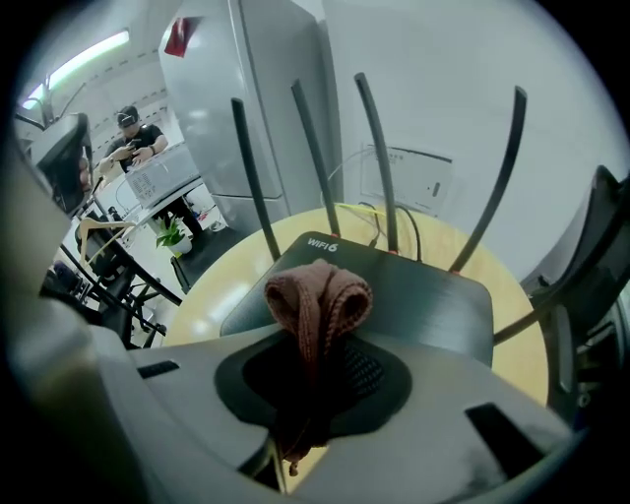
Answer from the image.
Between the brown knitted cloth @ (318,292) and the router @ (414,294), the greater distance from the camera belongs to the router.
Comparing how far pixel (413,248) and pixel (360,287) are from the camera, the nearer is pixel (360,287).
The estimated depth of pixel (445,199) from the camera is 15.0 inches.
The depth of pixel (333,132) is 26.4 inches.
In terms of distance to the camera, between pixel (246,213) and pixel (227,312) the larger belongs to pixel (246,213).
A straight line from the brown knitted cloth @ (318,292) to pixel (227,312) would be 6.8 inches long.
